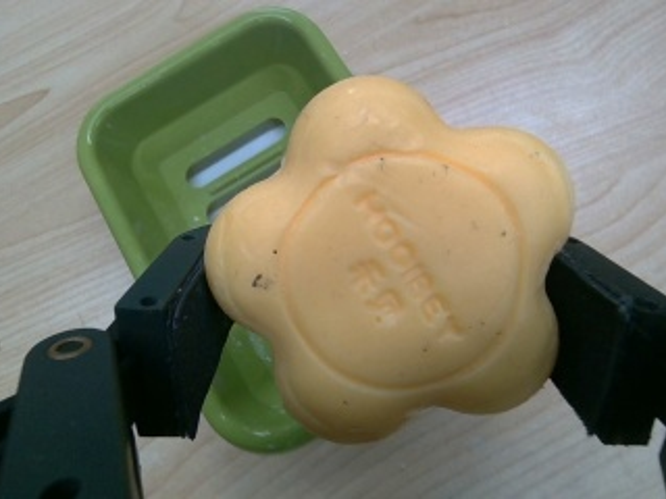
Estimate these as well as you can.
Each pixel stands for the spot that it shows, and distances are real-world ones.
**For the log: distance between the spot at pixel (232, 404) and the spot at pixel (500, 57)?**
The vector from the spot at pixel (232, 404) to the spot at pixel (500, 57) has a length of 16.3 centimetres.

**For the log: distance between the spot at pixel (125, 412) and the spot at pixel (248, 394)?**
The vector from the spot at pixel (125, 412) to the spot at pixel (248, 394) has a length of 8.7 centimetres.

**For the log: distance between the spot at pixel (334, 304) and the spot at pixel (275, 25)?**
The vector from the spot at pixel (334, 304) to the spot at pixel (275, 25) has a length of 12.4 centimetres.

